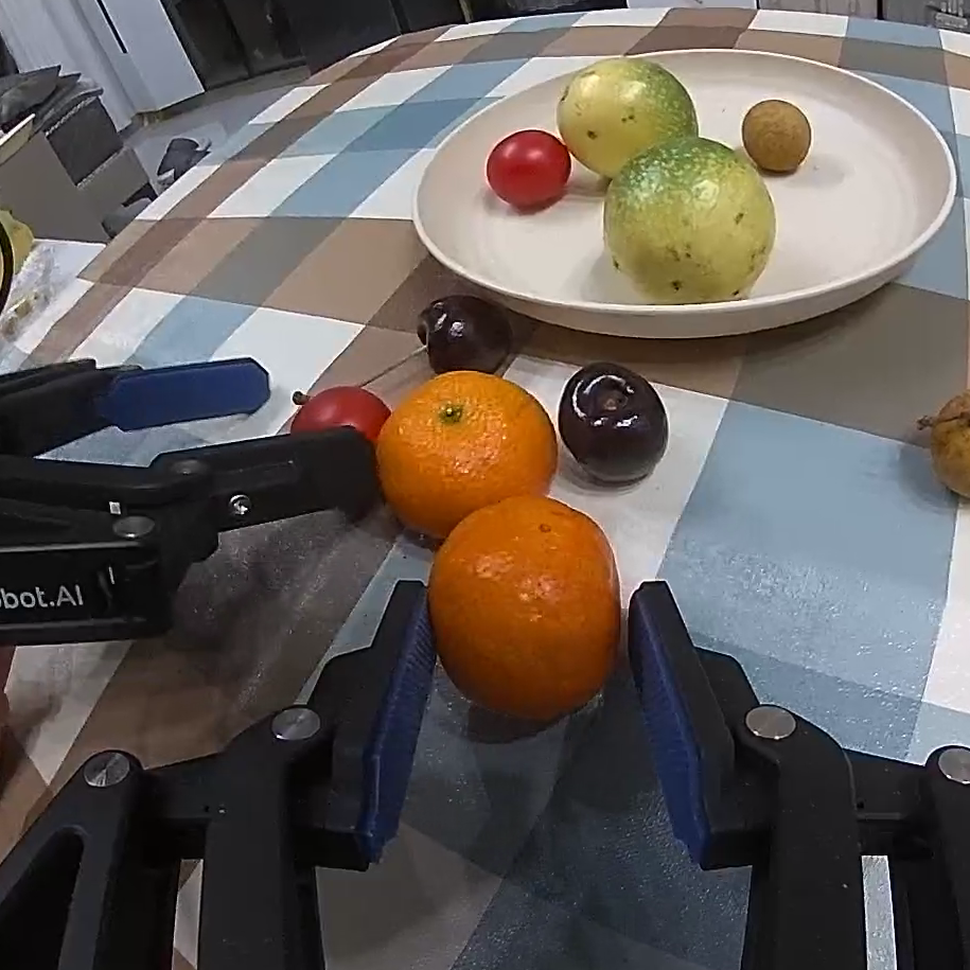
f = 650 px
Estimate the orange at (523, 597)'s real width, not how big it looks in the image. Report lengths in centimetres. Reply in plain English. From the image, the width of the orange at (523, 597) is estimated at 3.2 centimetres.
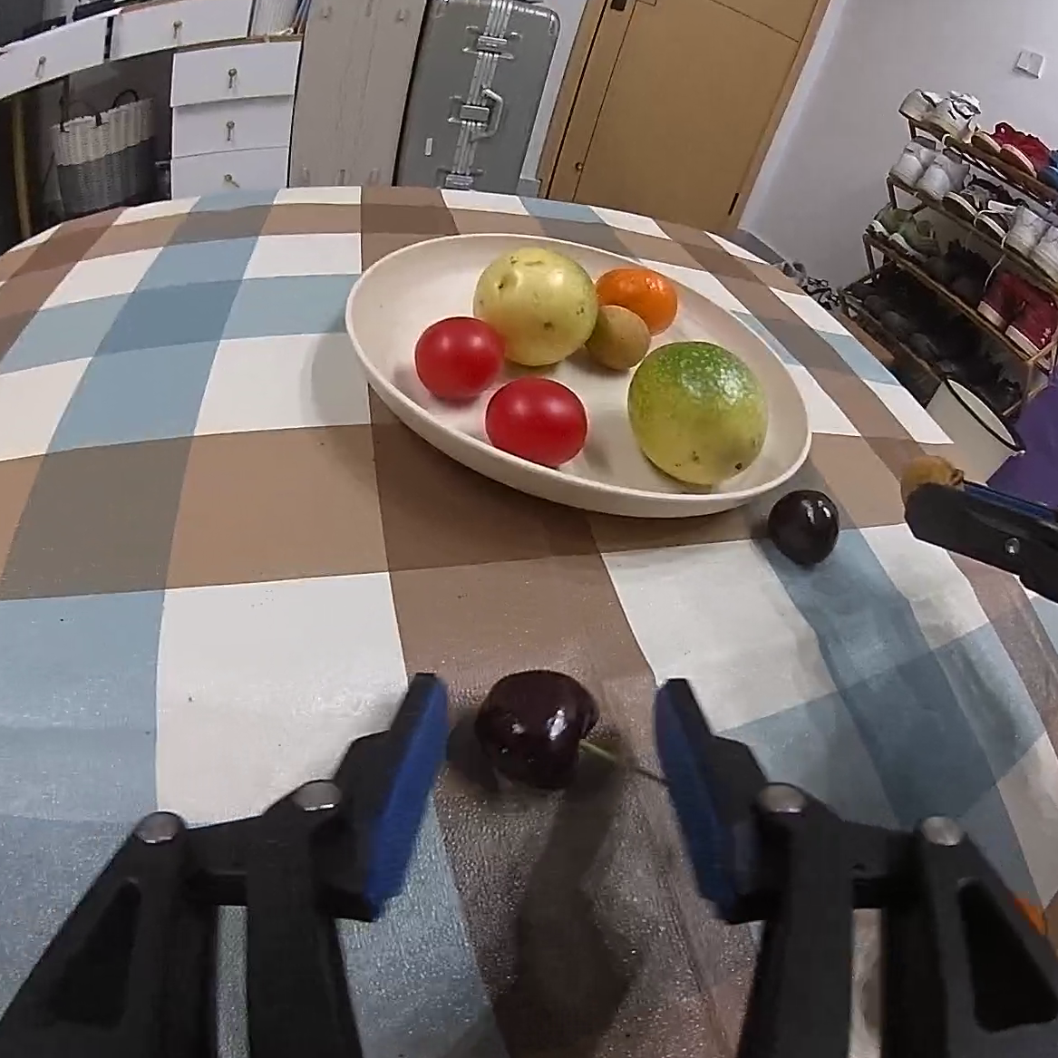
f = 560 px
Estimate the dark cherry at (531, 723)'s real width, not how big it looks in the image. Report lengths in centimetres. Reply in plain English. From the image, the width of the dark cherry at (531, 723) is estimated at 2.3 centimetres.
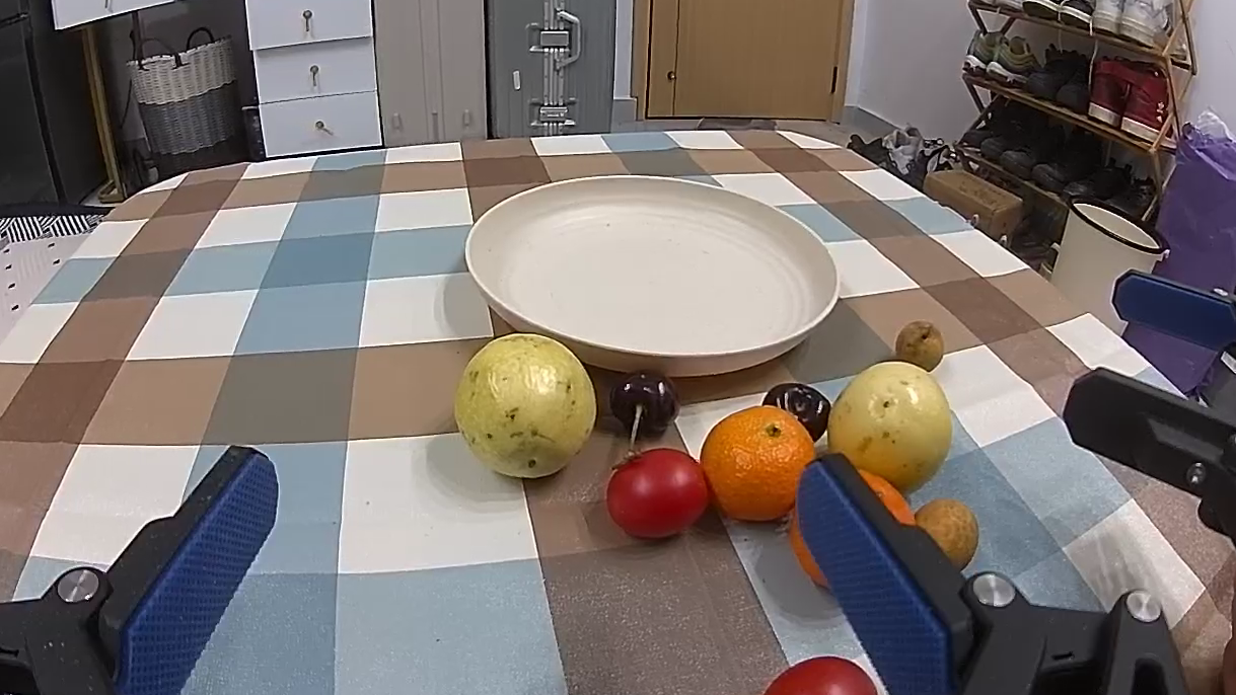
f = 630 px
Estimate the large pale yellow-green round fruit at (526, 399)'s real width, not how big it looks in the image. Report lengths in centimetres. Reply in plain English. From the image, the width of the large pale yellow-green round fruit at (526, 399) is estimated at 4.7 centimetres.
